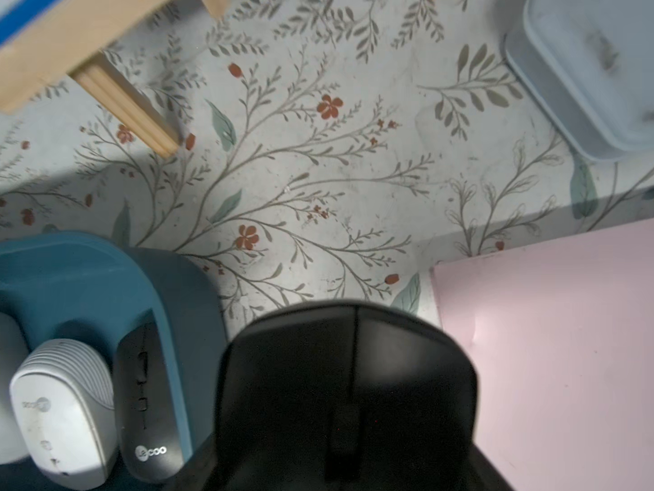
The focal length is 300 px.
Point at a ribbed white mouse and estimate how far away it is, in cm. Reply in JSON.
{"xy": [61, 381], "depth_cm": 18.9}
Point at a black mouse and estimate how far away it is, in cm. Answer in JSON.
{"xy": [148, 432], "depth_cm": 18.0}
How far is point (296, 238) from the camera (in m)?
0.191
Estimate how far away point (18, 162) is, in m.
0.219
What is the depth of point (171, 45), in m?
0.194
